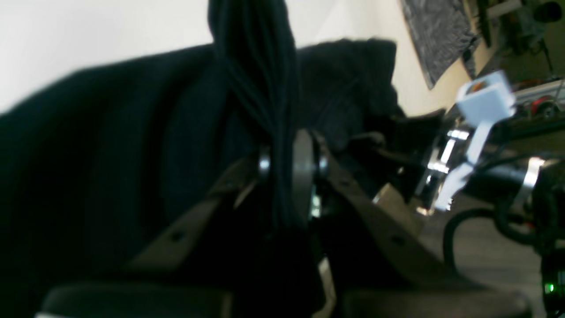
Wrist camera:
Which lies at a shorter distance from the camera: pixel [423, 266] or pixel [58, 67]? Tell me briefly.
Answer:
Pixel [423, 266] sits closer.
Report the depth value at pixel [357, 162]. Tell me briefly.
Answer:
Around 284 millimetres.
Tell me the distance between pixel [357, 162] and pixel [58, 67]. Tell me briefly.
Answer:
269 millimetres or so.
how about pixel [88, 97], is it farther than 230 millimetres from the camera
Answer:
No
